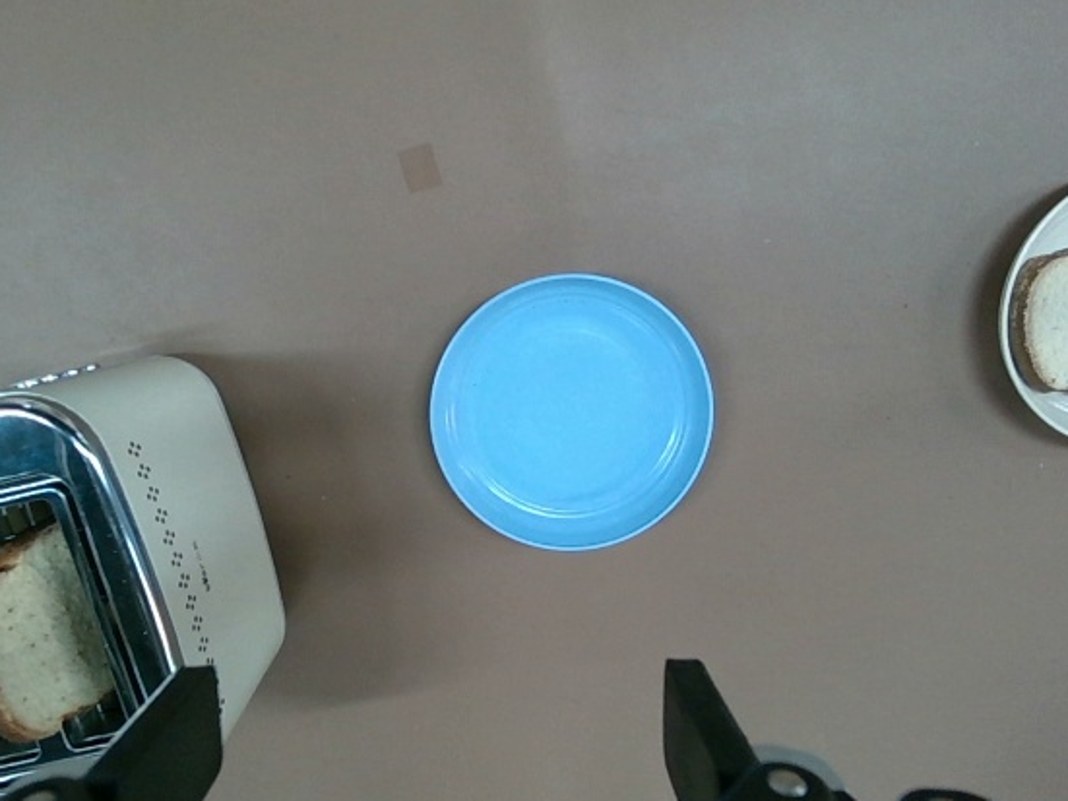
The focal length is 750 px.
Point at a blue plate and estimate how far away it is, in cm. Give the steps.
Location: (572, 390)
Opposite edges: (431, 413), (712, 413)
Size in pixels = 712 - 431 = 281 px
True size ≈ 19.9 cm
Distance = focal length × true size / size in pixels = 750 × 19.9 / 281 = 53.1 cm
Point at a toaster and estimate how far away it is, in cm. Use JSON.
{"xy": [121, 454], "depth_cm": 39.4}
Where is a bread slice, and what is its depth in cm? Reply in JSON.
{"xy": [26, 637], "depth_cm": 37.0}
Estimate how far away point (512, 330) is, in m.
0.532
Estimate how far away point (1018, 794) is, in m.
0.603
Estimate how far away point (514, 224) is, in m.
0.528
